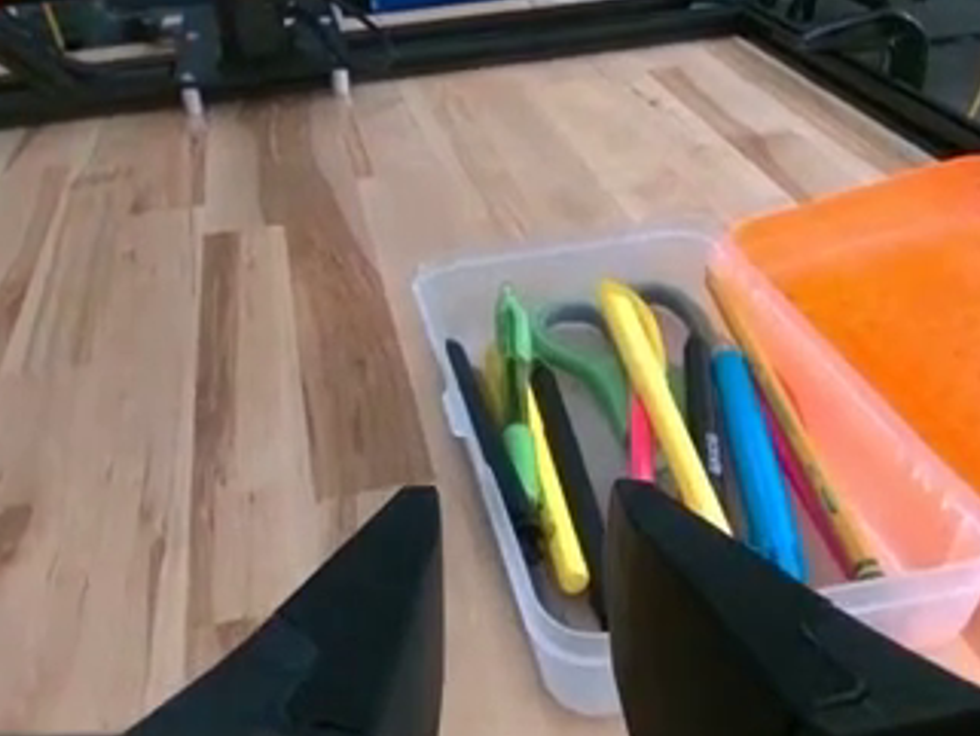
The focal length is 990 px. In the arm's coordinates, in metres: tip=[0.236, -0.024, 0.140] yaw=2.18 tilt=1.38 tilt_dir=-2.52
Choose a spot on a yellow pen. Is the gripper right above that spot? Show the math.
Yellow pen: pixel (621, 309)
Where the gripper would land: below the picture
Error right in the picture ~ 0.054 m
Error up in the picture ~ 0.248 m
Picture right, in the arm's axes = (cos(yaw), sin(yaw)) = (cos(2.18), sin(2.18)) = (-0.572, 0.820)
Picture up, in the arm's axes = (-sin(yaw), cos(yaw)) = (-0.820, -0.572)
Move = error right * picture right + error up * picture up = 0.054 * (-0.572, 0.820) + 0.248 * (-0.820, -0.572) = (-0.234, -0.098) m
New position = tip + move = (0.236, -0.024) + (-0.234, -0.098) = (0.002, -0.122) m
Length of the move = sqrt((-0.234)**2 + (-0.098)**2) = 0.254 m
Lined up (within 0.02 m)? 0.254 >= 0.02, so no
